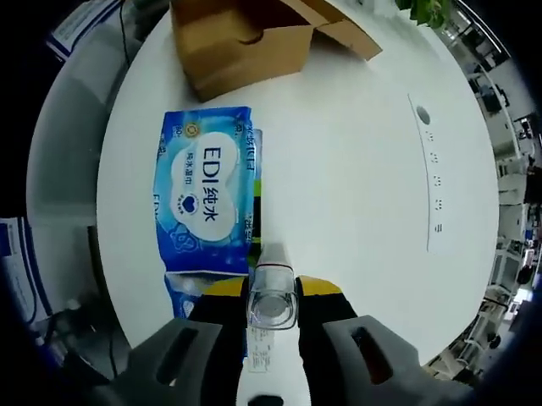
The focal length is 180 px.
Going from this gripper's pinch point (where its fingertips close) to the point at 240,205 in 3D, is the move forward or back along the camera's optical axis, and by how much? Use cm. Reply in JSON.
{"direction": "forward", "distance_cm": 4.4}

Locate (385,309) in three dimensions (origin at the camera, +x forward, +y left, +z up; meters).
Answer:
(0.202, -0.182, -0.177)

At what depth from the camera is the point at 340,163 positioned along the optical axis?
0.209 metres

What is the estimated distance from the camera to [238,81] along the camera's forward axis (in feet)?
0.643

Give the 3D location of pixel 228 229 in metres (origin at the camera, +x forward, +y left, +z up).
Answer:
(0.171, 0.044, -0.030)

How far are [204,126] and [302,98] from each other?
13.5 cm

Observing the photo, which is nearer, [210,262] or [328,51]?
[210,262]

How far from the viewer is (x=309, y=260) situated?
0.666ft

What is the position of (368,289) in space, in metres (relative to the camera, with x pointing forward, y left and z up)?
(0.203, -0.137, -0.128)

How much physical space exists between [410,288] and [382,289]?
7.0 centimetres

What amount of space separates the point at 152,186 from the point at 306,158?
8.13 inches

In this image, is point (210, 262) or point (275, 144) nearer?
point (210, 262)

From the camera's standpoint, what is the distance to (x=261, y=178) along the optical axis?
0.206 metres

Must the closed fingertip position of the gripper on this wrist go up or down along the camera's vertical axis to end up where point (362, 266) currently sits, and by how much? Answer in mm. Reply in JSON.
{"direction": "down", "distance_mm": 35}

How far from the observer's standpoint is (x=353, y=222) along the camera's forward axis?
0.207 m

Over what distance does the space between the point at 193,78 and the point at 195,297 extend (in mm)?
238

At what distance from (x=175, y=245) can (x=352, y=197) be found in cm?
21.5

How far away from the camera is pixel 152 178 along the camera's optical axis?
0.202 meters

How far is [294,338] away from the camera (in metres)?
0.197

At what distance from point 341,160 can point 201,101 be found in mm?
205

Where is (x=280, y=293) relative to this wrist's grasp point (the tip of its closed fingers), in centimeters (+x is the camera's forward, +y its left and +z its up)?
(-4.0, 0.7, 0.4)

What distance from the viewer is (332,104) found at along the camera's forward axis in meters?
0.214

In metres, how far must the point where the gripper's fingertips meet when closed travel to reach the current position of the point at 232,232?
0.071

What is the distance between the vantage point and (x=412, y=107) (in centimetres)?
22.0

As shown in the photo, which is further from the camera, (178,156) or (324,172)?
(324,172)
